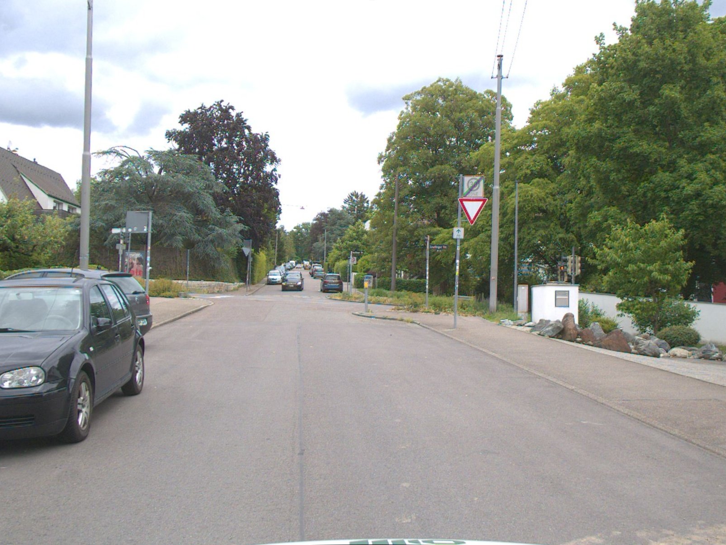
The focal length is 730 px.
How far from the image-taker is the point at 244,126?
74.3 m

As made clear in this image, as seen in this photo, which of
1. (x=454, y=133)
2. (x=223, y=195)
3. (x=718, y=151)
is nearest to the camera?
(x=718, y=151)

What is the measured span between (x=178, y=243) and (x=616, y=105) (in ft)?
108

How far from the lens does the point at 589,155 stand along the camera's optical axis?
3232cm

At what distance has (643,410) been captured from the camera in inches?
333

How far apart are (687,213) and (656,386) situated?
20050mm

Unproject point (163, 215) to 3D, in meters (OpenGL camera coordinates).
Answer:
(-14.38, 3.89, -52.85)

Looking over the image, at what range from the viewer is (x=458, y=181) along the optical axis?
5934 centimetres

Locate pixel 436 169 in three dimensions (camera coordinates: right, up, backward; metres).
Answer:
(5.56, 7.39, -55.18)

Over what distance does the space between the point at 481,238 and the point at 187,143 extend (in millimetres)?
40697

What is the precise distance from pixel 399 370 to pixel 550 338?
25.1ft

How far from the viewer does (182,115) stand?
237 ft

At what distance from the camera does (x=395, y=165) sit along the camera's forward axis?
193 ft

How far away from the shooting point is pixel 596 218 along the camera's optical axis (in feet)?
100

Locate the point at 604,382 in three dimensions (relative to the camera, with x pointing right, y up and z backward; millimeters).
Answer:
(3498, -1509, -10577)

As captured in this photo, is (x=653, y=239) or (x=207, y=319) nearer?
(x=207, y=319)

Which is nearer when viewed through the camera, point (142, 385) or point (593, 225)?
point (142, 385)

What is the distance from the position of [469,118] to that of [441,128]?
2339 mm

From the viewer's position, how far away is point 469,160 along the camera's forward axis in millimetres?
56035

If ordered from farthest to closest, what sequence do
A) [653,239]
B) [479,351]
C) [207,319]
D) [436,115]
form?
1. [436,115]
2. [653,239]
3. [207,319]
4. [479,351]

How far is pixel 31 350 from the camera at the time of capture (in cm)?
626

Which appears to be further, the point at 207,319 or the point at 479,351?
the point at 207,319

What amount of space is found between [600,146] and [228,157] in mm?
44754
